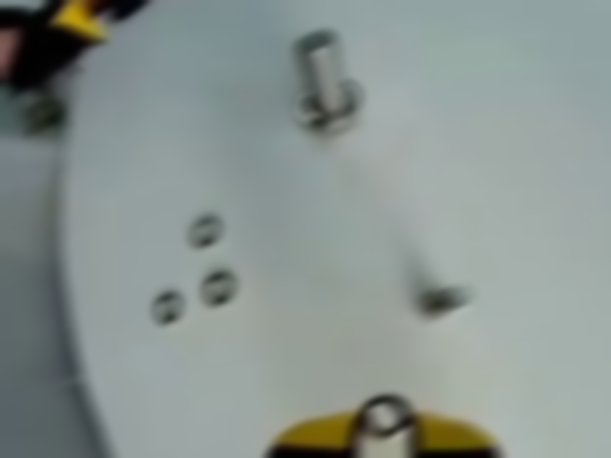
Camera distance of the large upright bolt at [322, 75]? Around 15.8 cm
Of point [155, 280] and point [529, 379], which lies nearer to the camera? Point [529, 379]
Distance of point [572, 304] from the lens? Around 14.0 cm
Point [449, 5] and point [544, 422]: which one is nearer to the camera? Point [544, 422]
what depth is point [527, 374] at Around 13.7 cm
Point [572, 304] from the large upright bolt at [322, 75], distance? Around 18.3 cm
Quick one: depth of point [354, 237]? Around 18.1 cm
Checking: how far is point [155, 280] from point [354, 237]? Around 13.0 cm
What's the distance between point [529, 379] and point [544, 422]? Around 2.9 cm
